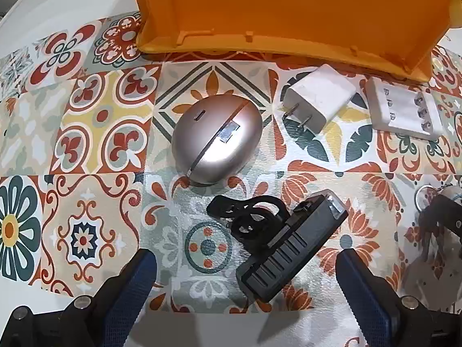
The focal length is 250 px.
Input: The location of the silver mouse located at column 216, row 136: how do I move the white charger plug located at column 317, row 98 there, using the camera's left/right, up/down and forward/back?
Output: 2.6 inches left; 1.3 inches down; 0.8 inches back
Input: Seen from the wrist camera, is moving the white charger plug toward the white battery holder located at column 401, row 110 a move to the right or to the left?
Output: right
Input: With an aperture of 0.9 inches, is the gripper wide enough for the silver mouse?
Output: no
